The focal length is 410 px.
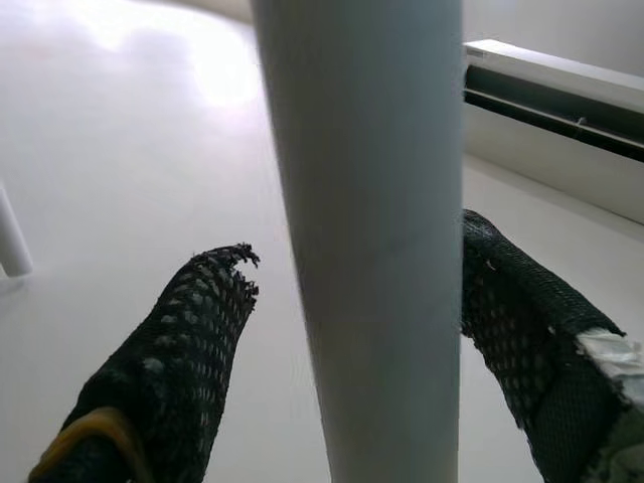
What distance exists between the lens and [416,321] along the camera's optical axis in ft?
0.237

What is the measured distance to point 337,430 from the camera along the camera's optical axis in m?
0.086

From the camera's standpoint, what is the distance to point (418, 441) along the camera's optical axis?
8.3 centimetres

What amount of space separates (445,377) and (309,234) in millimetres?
40

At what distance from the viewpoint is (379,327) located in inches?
2.85

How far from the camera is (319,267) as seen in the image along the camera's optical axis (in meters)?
0.072

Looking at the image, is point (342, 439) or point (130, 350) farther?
point (342, 439)

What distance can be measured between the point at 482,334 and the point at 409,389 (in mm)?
17

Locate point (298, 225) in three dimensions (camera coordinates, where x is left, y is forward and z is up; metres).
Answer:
(0.004, 0.072, 0.002)

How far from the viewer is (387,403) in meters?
0.079

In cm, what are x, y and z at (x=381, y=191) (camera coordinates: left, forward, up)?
(-0.9, 6.4, 0.7)

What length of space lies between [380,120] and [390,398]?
52 mm

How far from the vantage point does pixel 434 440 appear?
0.084 meters

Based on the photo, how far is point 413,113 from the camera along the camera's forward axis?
0.063 m

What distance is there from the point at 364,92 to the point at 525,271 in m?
0.039

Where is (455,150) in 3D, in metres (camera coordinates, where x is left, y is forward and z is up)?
(-0.022, 0.068, 0.014)

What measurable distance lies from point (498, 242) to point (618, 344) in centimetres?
2.4

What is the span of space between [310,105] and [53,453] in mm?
60

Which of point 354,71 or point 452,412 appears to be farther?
point 452,412

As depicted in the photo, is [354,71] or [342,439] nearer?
[354,71]

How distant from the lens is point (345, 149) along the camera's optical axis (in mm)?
63
